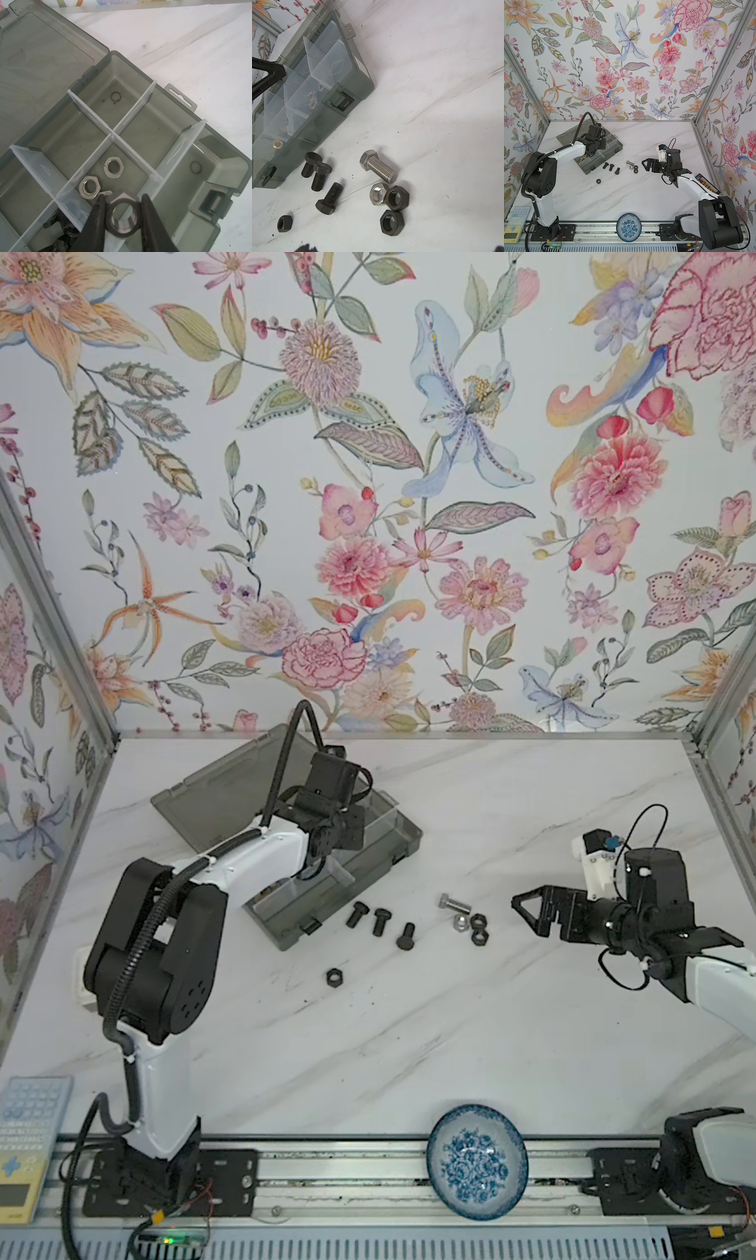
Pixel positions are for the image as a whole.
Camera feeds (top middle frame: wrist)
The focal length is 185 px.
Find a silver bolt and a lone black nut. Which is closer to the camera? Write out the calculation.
Silver bolt: pixel (378, 166), depth: about 22.6 cm
Lone black nut: pixel (285, 223), depth: about 31.2 cm
Comparison: 22.6 < 31.2
Answer: silver bolt
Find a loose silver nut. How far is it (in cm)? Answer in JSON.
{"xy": [378, 194], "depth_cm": 23.1}
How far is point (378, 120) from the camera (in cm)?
27.0
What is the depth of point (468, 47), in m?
0.218
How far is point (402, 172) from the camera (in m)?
0.224
